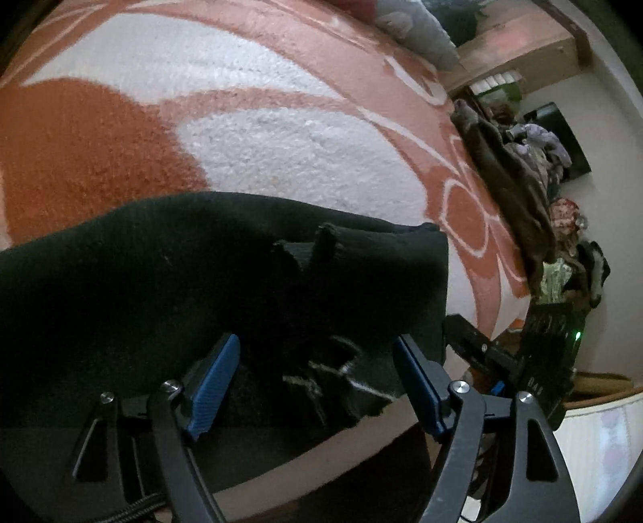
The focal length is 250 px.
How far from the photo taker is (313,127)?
0.706 ft

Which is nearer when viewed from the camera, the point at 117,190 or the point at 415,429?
the point at 117,190

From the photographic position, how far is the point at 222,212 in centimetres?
12.0

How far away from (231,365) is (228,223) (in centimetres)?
6.9

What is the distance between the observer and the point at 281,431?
12.8 centimetres

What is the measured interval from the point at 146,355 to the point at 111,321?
23 mm

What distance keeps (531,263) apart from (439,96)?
649 millimetres

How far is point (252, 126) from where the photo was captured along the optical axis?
0.174 meters

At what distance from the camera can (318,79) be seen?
0.815 ft

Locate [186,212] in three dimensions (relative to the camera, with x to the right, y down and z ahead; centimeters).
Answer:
(-6.4, -2.9, 10.9)

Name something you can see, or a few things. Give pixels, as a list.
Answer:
- grey cushion [417,27]

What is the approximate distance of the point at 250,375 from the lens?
0.401 feet

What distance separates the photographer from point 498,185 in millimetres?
565

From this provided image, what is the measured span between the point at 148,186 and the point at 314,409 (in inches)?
6.50

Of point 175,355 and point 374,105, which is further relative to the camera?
point 374,105

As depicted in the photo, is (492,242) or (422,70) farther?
(422,70)

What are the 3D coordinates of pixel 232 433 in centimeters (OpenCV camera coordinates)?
(-4.7, 8.9, 11.1)

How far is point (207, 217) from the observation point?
11.5cm
